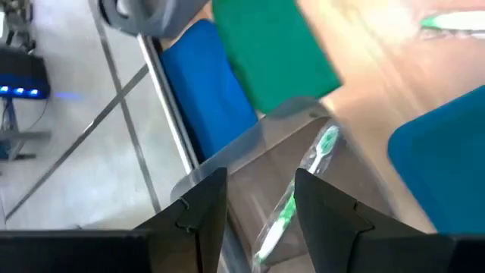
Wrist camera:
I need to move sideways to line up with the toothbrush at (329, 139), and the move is 7 centimetres right.
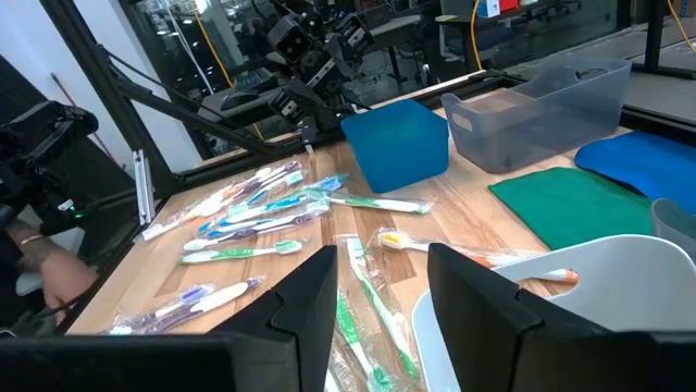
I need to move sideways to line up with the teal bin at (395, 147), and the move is 4 centimetres right.
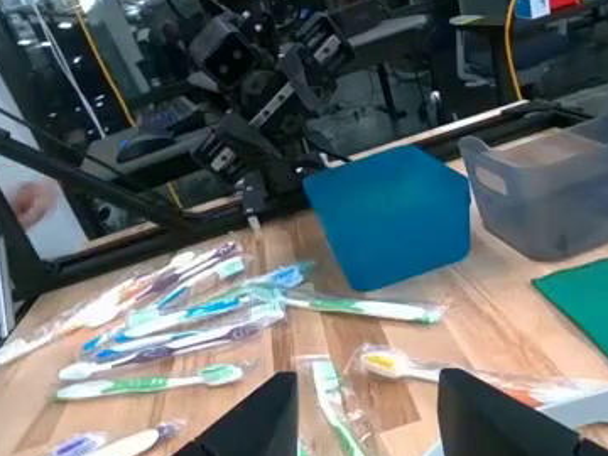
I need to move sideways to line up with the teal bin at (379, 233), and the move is 3 centimetres right.
